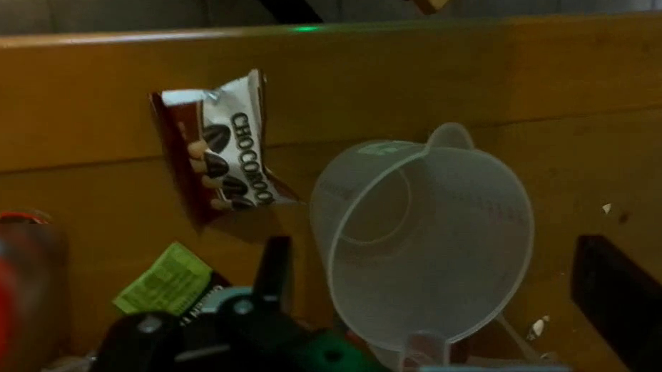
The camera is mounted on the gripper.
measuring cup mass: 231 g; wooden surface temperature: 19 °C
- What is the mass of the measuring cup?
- The measuring cup's mass is 231 g.
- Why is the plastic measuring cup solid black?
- The measuring cup isn't black; it's a translucent whitish plastic.
- Pixel 478,261 — depth? Use centimeters.
- 38.1 cm or so.
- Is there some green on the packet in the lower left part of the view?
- Yes, part of that packet is green.
- Camera-wise, pixel 2,286 or the snack wrapper at 226,149, which is closer?
- Pixel 2,286 is in front.
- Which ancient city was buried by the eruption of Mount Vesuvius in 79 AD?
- Pompeii
- Is pixel 261,326 at a shallower depth than pixel 245,84? (Y/N)
- Y
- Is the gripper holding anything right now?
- It doesn't appear to be holding anything, though the measuring cup is between its fingers in the view.
- What's the distance to pixel 514,235 from the camera position? Use centimeters.
- Looks like 35.2 cm.
